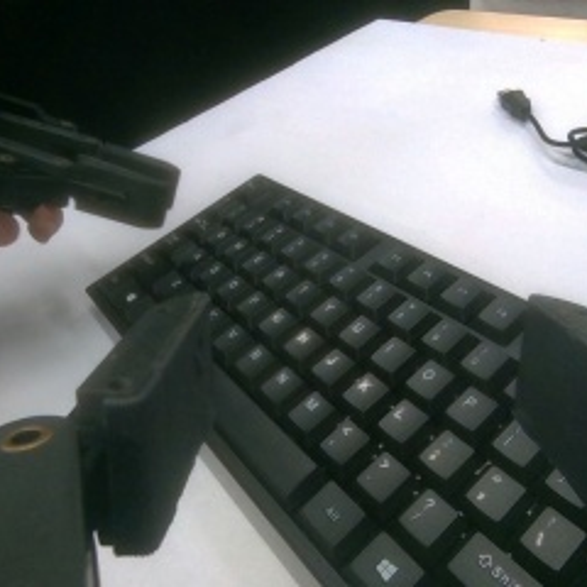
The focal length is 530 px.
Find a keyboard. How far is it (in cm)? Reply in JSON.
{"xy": [377, 451], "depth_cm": 17.8}
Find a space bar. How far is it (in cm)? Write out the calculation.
Position in the image: (280, 463)
Edge pixels: (240, 456), (274, 425)
Size in the image = √((274 - 240)² + (456 - 425)²) = 46 px
True size ≈ 1.6 cm
Depth = focal length × true size / size in the image = 530 × 1.6 / 46 = 18.4 cm
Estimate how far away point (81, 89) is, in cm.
49.4
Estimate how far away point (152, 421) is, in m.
0.070
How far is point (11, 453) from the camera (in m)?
0.062
